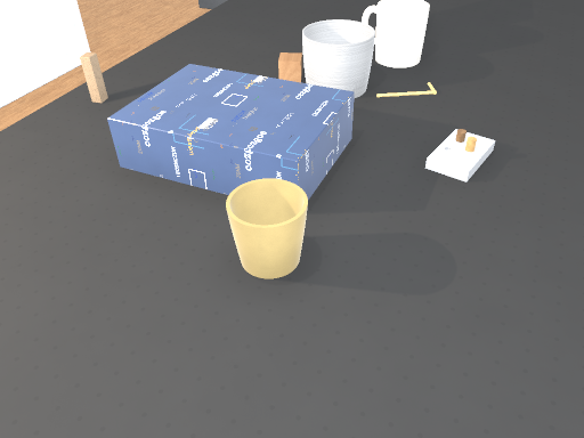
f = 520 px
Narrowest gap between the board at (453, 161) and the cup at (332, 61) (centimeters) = 14.3
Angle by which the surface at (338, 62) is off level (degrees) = 87
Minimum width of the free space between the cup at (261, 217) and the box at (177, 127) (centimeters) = 3.2
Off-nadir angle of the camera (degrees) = 51
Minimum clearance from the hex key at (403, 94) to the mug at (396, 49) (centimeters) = 6.2
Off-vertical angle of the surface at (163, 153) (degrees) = 0
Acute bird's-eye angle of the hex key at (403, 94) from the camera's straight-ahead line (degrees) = 86
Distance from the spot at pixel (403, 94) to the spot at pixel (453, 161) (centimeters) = 17.8
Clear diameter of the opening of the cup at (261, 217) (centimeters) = 5.7
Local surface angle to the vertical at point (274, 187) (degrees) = 6
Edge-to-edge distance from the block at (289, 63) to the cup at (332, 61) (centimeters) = 0.7
